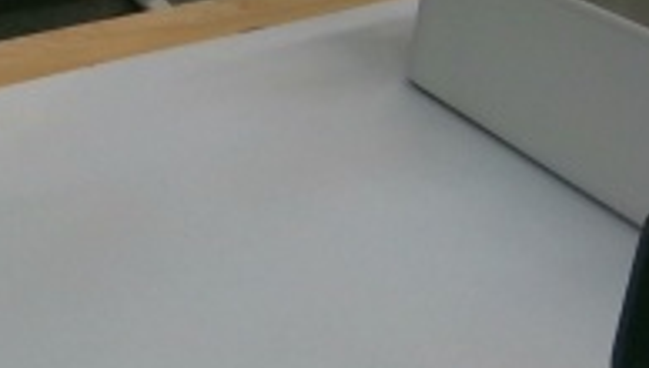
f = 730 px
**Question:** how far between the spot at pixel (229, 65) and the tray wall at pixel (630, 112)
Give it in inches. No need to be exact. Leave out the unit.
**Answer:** 9

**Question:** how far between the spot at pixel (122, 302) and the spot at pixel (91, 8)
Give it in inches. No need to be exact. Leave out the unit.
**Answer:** 71

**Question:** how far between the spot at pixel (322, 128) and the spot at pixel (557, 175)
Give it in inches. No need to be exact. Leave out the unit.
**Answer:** 5

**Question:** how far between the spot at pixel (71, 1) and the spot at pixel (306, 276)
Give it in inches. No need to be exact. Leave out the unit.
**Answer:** 72

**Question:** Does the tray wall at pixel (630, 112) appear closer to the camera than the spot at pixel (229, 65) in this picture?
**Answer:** yep

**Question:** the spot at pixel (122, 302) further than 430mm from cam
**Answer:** nope

